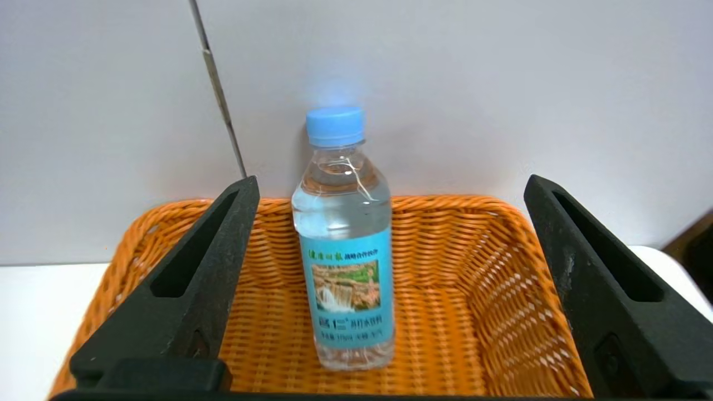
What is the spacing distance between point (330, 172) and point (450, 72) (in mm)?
99

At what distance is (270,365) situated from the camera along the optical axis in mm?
278

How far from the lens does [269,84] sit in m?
0.227

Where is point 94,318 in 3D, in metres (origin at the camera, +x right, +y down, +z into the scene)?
(-0.161, 0.071, 0.218)

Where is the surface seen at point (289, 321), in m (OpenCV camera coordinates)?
(-0.058, 0.099, 0.303)

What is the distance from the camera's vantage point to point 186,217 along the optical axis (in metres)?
0.281

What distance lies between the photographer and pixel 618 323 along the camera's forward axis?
0.073m

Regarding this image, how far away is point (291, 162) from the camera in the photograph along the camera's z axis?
273 millimetres

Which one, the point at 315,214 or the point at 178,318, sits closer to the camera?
the point at 178,318

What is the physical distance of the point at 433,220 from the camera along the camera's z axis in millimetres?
290

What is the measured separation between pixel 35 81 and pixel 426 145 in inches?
10.05

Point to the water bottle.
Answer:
(344, 245)

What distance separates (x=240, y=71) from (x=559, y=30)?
0.195 metres

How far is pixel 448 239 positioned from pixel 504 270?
49mm

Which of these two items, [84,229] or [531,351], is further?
[84,229]

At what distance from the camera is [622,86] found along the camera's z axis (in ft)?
0.804

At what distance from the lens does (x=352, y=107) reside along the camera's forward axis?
0.238m

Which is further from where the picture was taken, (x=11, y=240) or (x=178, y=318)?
(x=11, y=240)
